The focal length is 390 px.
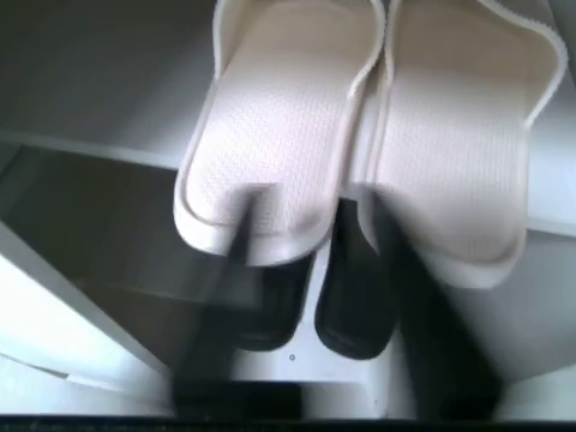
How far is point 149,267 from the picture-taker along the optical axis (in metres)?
0.43

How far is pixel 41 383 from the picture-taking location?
717mm

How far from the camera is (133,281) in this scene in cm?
42.8

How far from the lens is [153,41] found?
290mm

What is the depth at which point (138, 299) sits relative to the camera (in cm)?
41.4
